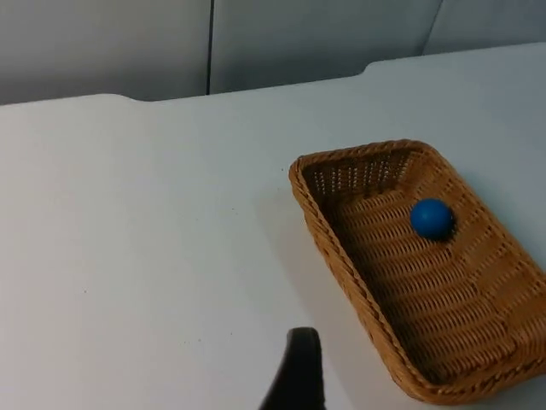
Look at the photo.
**Question:** Is it point column 387, row 55 or the basket at pixel column 346, row 272 that's closer to the camera?
**Answer:** basket at pixel column 346, row 272

**Question:** For point column 525, row 267 and point column 20, row 371, how much farther from the camera is the first (cm)? Number only.
**Answer:** 9.2

**Question:** Which has the larger depth value, point column 8, row 343 or point column 53, row 173?
**Answer:** point column 53, row 173

**Question:** the depth at point column 447, row 260 (cm)? Number only.
**Answer:** 59.3

**Question:** Let me know whether point column 506, row 260 is farther from the camera than 30 centimeters.
**Answer:** Yep.

